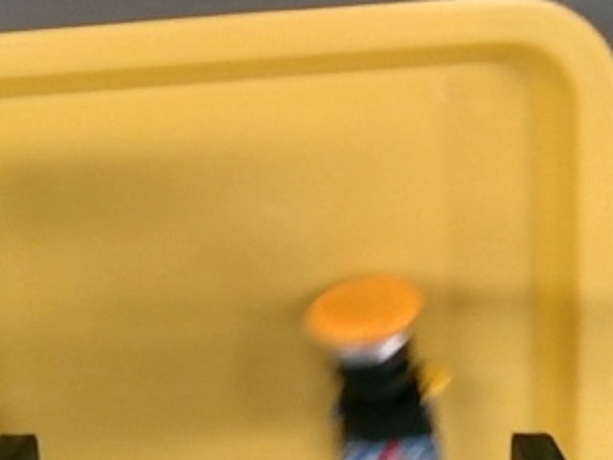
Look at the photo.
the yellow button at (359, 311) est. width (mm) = 43
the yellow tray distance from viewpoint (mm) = 293
